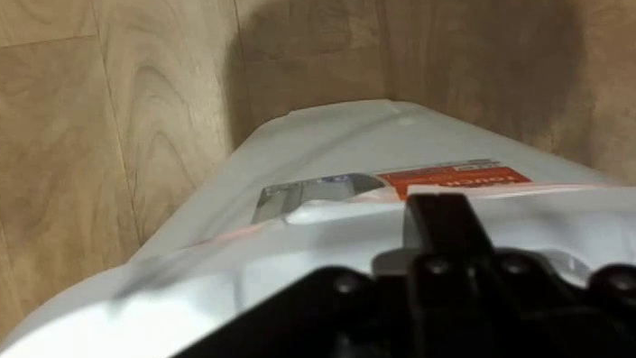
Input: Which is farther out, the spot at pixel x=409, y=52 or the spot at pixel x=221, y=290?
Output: The spot at pixel x=409, y=52
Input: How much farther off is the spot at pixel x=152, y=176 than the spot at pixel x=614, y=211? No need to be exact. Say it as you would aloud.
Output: Fifty-eight centimetres
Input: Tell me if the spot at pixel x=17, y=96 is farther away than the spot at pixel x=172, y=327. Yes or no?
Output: Yes
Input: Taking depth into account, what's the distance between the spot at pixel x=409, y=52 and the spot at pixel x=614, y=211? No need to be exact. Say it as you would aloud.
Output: Fifty-seven centimetres
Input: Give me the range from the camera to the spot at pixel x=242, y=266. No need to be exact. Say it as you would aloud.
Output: Eighteen centimetres
